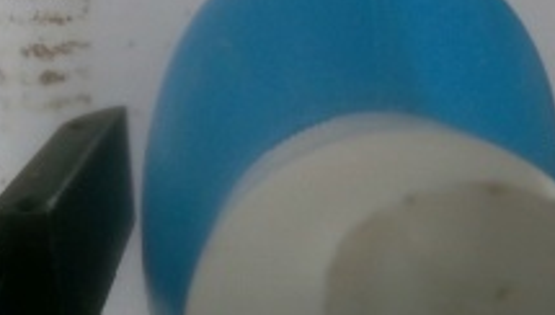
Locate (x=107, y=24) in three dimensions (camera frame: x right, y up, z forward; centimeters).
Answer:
(-6.8, 5.3, 21.7)

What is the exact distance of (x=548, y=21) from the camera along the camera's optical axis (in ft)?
0.723

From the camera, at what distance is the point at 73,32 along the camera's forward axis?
0.217 meters

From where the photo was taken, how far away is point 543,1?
0.718 feet

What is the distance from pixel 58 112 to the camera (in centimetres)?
22.4

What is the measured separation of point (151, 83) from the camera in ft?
0.729

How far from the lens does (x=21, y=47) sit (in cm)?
21.8

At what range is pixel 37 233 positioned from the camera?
7.6 cm

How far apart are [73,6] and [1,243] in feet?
0.533

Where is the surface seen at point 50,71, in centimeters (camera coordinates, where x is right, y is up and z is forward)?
(-9.2, 3.5, 22.0)

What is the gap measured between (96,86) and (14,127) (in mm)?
40

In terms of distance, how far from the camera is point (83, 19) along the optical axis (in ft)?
0.710
